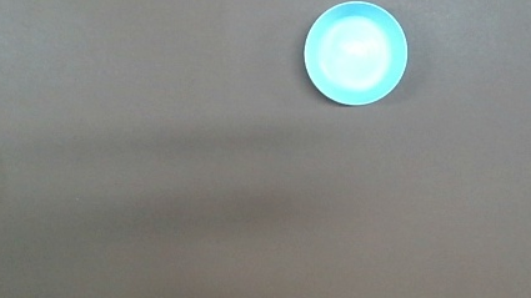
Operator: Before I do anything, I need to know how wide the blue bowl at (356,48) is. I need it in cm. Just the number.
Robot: 12.2
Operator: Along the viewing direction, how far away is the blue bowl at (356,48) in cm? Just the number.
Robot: 59.4
